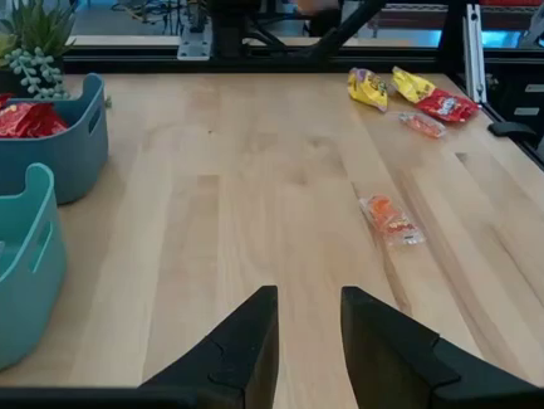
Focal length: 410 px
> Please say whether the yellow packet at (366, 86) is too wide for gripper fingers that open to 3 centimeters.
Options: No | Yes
Yes
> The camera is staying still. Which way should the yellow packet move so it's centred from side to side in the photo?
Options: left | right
left
